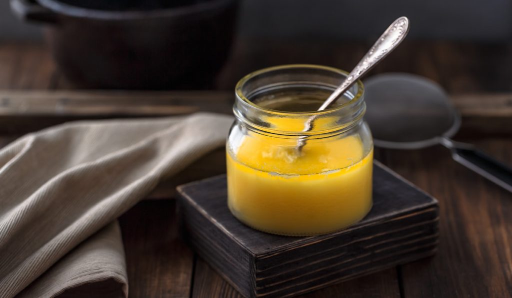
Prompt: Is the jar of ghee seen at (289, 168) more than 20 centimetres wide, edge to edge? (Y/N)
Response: N

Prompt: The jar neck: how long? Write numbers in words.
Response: seven centimetres

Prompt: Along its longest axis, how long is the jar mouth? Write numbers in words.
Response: seven centimetres

